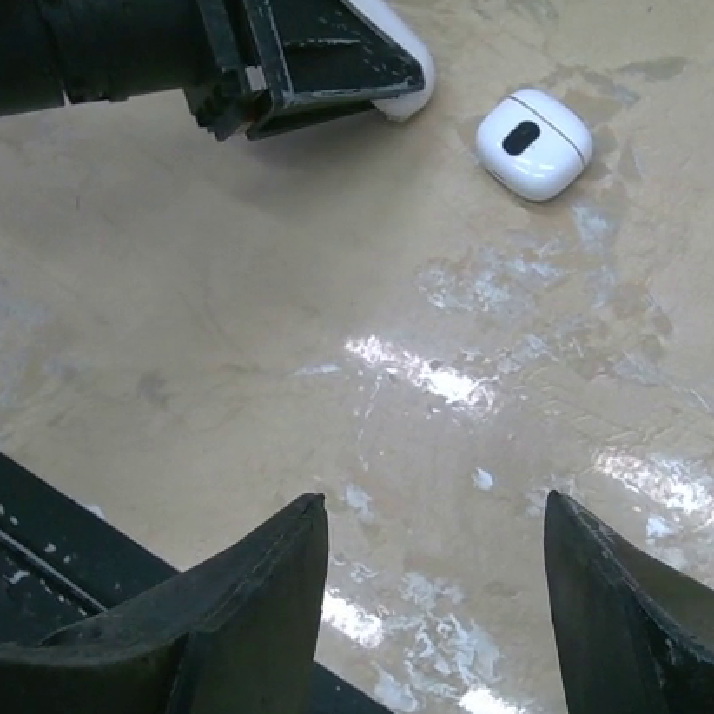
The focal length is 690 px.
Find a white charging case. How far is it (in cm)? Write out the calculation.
Location: (532, 139)
Edges: (497, 107), (572, 182)
Size in pixels = sqrt((572 - 497)**2 + (182 - 107)**2) = 106 px
Physical size ~ 5.2 cm
Depth = focal length * physical size / size in pixels = 690 * 5.2 / 106 = 33.8 cm
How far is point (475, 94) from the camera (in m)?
0.356
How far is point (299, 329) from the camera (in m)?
0.347
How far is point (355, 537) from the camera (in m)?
0.315
